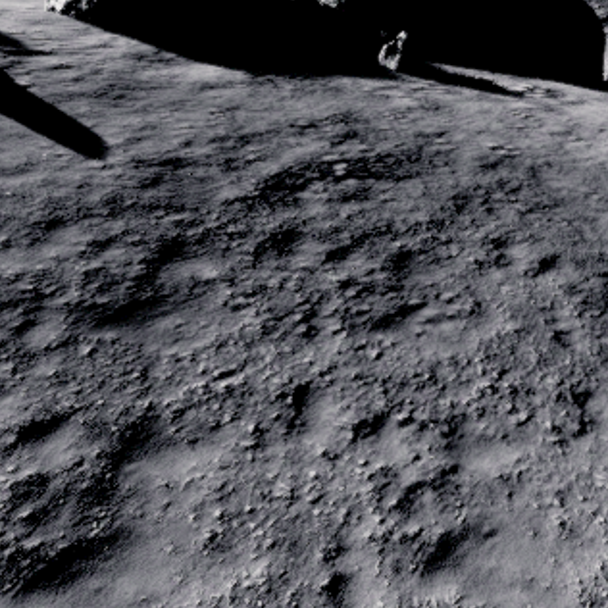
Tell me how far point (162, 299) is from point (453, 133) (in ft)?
32.8

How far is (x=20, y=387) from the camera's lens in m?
8.26

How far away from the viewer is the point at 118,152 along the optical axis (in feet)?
44.7

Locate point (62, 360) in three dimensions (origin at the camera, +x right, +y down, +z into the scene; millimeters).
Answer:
(-3288, 816, 8692)

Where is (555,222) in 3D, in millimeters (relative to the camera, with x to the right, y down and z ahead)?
(5401, -1716, 12979)

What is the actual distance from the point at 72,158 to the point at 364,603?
10.7 meters

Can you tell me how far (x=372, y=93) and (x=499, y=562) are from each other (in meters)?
15.0

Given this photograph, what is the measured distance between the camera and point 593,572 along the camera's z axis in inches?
256

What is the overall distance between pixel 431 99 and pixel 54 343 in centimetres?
1382

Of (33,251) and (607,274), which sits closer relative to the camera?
(33,251)

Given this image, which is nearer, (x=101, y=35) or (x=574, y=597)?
(x=574, y=597)

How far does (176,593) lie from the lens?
6.15m

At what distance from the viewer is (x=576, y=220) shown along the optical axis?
13133 millimetres

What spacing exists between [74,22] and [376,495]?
66.6ft

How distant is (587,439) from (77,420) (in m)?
6.76

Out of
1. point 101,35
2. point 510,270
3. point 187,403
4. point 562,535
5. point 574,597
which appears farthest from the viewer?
point 101,35

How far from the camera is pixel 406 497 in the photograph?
7.23m

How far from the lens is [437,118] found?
17260 mm

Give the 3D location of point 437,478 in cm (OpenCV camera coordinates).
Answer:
(169, 220, 748)

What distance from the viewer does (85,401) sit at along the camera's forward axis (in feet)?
26.7

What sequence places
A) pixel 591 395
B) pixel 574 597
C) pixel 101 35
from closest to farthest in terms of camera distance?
pixel 574 597 < pixel 591 395 < pixel 101 35

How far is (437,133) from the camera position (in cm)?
1633

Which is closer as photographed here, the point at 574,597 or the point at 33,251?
the point at 574,597
